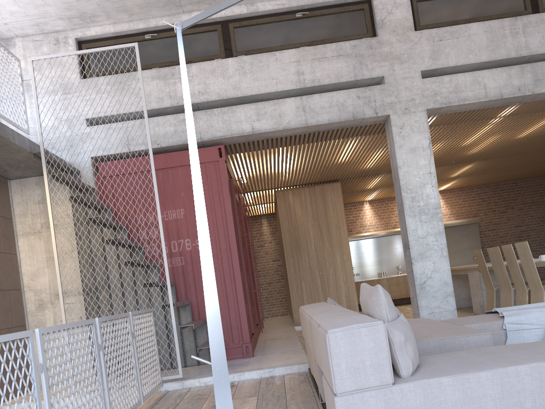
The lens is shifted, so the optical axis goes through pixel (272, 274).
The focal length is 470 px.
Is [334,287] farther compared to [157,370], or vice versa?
[334,287]

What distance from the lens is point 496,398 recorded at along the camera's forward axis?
8.36 ft

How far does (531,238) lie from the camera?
14.5 m

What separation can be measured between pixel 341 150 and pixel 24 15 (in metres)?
5.12

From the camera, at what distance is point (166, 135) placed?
6.67 metres

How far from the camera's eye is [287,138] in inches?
280

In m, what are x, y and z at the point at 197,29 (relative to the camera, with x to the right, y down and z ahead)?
(-1.09, -3.56, 6.77)

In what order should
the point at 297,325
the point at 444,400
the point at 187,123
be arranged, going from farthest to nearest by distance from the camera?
the point at 297,325 → the point at 187,123 → the point at 444,400

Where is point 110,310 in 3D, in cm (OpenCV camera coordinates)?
(-230, 51, 662)

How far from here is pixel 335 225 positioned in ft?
34.6

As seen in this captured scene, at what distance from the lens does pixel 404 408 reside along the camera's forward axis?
8.37 ft

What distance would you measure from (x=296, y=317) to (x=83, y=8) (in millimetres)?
6903

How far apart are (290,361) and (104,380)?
257cm

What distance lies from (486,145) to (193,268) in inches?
256

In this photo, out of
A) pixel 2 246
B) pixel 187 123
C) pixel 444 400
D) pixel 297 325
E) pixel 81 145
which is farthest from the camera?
pixel 297 325

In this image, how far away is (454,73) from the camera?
693 centimetres

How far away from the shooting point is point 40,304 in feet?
21.8

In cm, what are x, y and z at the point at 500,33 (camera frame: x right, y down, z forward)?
(325, -344, 666)

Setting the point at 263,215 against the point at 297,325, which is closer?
the point at 297,325

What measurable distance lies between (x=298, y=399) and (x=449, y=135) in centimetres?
607

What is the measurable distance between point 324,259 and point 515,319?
20.4 feet

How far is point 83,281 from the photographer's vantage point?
261 inches

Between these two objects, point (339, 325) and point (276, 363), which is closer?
point (339, 325)
